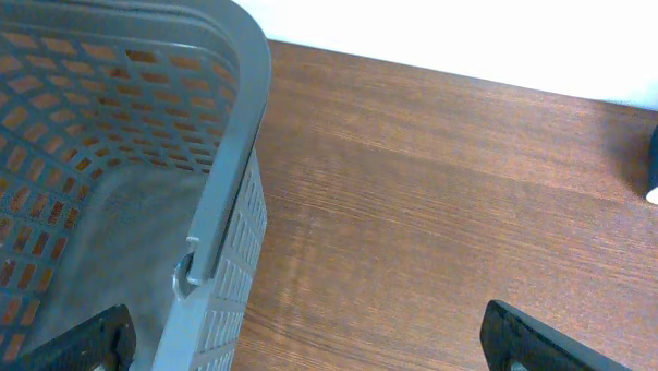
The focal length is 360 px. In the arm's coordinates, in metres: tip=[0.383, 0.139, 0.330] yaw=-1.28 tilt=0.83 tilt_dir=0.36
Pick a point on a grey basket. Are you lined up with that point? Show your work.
Grey basket: pixel (114, 87)
Spot straight below the gripper: (330, 333)
Error right in the image ≈ -0.188 m
Error up in the image ≈ 0.202 m
Image right, in the arm's axes = (cos(yaw), sin(yaw)) = (cos(-1.28), sin(-1.28)) = (0.287, -0.958)
Image up, in the arm's axes = (-sin(yaw), cos(yaw)) = (0.958, 0.287)
Move = error right × image right + error up × image up = -0.188 × (0.287, -0.958) + 0.202 × (0.958, 0.287) = (0.140, 0.238) m
New position = tip + move = (0.383, 0.139) + (0.140, 0.238) = (0.523, 0.377) m
Distance to move = √(0.140² + 0.238²) = 0.276 m
Lined up (within 0.02 m)? 0.276 ≥ 0.02, so no
